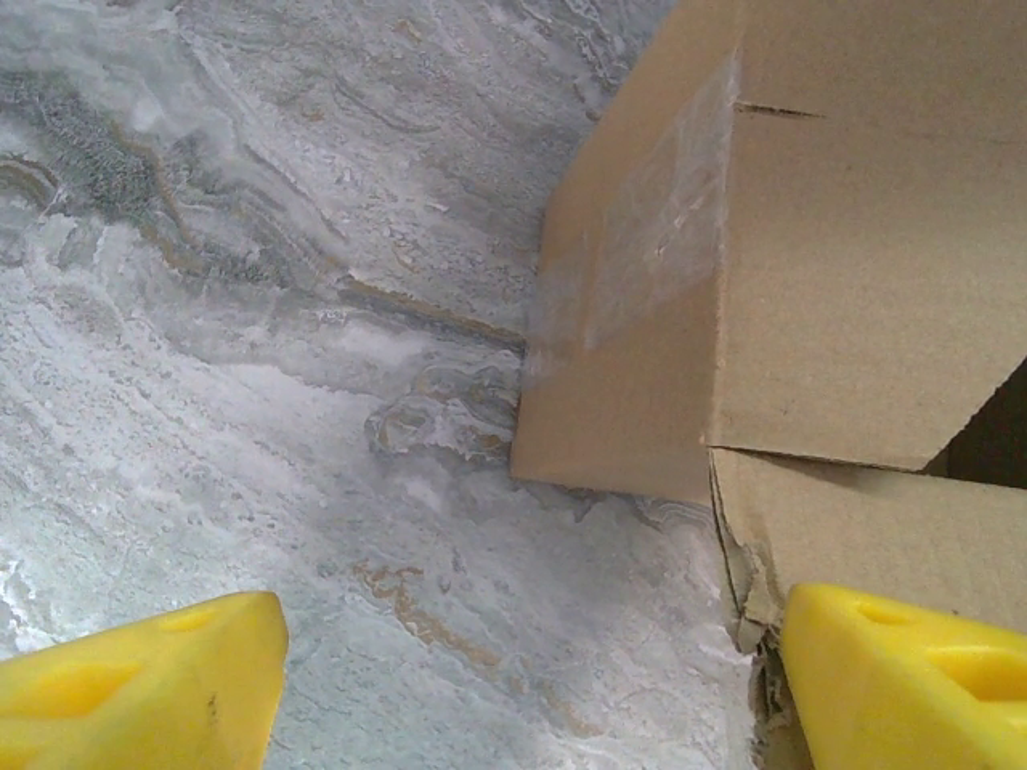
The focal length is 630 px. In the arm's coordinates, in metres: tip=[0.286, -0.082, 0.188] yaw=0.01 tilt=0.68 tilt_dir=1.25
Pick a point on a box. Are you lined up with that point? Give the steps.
Box: pixel (779, 320)
Where the gripper would land if lowered straight down: (421, 550)
Error right in the picture ≈ 0.049 m
Error up in the picture ≈ 0.051 m
Picture right, in the arm's axes = (cos(yaw), sin(yaw)) = (cos(0.01), sin(0.01)) = (1.000, 0.010)
Picture up, in the arm's axes = (-sin(yaw), cos(yaw)) = (-0.010, 1.000)
Move = error right × picture right + error up × picture up = 0.049 × (1.000, 0.010) + 0.051 × (-0.010, 1.000) = (0.048, 0.051) m
Target = tip + move = (0.286, -0.082) + (0.048, 0.051) = (0.334, -0.031) m
Distance to move = √(0.048² + 0.051²) = 0.070 m
Lined up (within 0.02 m)? 0.070 ≥ 0.02, so no
